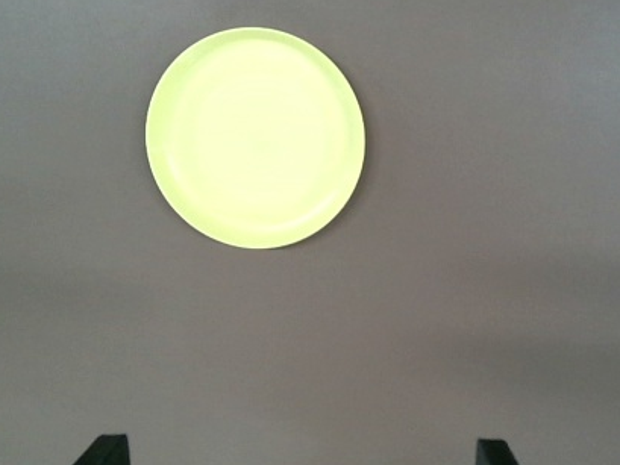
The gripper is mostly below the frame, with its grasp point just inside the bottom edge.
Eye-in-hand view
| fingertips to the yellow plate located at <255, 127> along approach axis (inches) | 14.2 |
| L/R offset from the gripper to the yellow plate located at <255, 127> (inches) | left 2.6 |
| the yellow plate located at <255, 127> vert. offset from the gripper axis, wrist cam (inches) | up 4.6 |
